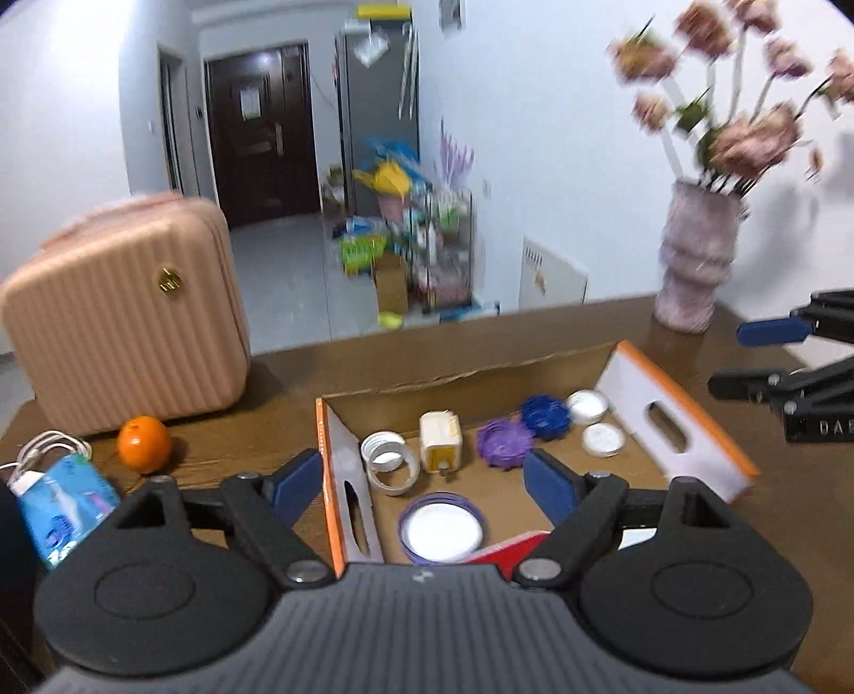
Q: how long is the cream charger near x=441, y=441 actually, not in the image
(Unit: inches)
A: 2.3 inches.
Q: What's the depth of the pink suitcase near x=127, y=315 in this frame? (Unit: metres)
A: 0.323 metres.
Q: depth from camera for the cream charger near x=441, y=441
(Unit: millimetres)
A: 338 millimetres.
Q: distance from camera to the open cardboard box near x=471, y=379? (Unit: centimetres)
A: 38.0 centimetres.
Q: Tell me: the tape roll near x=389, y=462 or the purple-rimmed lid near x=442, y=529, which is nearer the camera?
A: The purple-rimmed lid.
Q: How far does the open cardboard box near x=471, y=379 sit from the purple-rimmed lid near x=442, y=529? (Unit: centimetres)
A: 14.4 centimetres.
